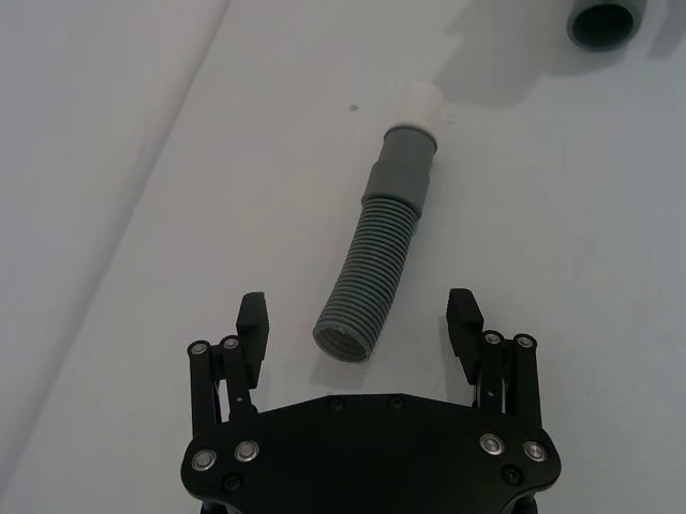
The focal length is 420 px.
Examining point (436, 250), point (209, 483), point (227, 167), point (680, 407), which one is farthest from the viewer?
point (227, 167)

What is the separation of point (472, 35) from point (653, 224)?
0.138 meters

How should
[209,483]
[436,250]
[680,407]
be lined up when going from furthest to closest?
[436,250] → [680,407] → [209,483]

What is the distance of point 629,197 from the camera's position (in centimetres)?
16.4

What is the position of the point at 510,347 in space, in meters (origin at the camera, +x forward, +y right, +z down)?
(0.137, 0.055, 0.029)

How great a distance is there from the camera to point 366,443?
9.1cm

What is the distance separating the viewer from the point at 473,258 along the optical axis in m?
0.177

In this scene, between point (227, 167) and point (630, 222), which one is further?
point (227, 167)

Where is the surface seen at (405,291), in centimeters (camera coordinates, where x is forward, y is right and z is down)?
(18.1, 2.7, 1.4)

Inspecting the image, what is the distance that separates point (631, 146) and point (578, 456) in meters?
0.124

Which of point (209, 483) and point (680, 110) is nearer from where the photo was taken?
point (209, 483)

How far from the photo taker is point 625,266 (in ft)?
0.508

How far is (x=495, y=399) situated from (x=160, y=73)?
32.2 cm

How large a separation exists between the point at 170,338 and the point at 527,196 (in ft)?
0.597

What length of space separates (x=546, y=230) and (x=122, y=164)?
26.7cm

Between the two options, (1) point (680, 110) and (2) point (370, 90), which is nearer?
(1) point (680, 110)

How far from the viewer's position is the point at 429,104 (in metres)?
0.211

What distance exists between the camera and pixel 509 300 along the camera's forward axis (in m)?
0.164

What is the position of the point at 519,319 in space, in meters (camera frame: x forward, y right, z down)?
(0.160, 0.068, 0.023)

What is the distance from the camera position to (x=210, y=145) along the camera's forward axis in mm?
268

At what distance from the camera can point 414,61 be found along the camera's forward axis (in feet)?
0.774

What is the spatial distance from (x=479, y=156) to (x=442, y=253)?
0.051 metres

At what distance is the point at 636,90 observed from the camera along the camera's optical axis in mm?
181
